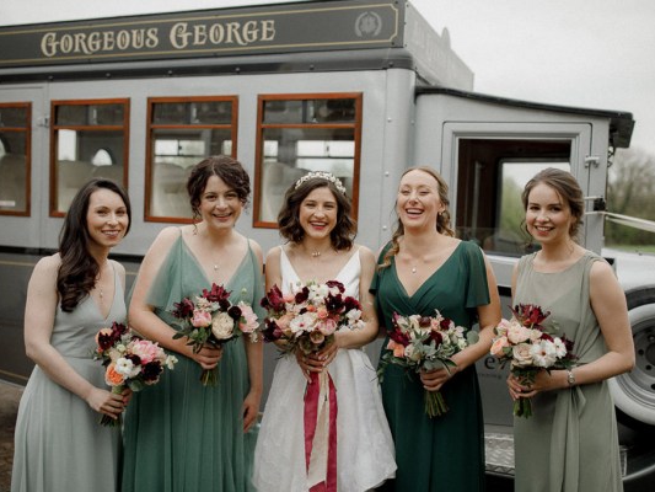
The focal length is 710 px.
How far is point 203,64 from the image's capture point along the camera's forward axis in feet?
17.0

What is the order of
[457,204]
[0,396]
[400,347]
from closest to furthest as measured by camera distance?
[400,347]
[457,204]
[0,396]

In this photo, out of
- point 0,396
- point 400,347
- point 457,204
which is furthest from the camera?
point 0,396

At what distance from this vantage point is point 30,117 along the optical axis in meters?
5.90

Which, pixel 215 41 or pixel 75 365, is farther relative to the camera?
pixel 215 41

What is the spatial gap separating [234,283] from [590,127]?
8.15ft

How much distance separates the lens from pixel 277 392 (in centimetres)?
341

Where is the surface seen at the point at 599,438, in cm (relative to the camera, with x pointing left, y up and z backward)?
(-115, -81, -302)

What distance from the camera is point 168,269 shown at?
3.32 metres

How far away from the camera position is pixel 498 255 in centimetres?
475

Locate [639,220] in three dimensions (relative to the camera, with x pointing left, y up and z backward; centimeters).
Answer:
(-210, 17, -482)

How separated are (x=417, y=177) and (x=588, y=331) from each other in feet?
3.35

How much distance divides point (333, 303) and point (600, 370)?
3.77ft

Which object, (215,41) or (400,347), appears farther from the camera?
(215,41)

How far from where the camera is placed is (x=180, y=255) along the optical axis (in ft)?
11.0

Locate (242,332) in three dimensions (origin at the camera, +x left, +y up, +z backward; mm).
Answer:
(389, -397, -3270)

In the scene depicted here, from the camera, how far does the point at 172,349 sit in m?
3.26

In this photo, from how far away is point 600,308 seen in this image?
302cm

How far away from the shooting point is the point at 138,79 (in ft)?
17.8

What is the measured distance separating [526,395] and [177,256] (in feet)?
5.51

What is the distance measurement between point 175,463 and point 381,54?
2.84 metres

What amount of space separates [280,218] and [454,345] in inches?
42.9

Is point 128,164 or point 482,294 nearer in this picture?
point 482,294
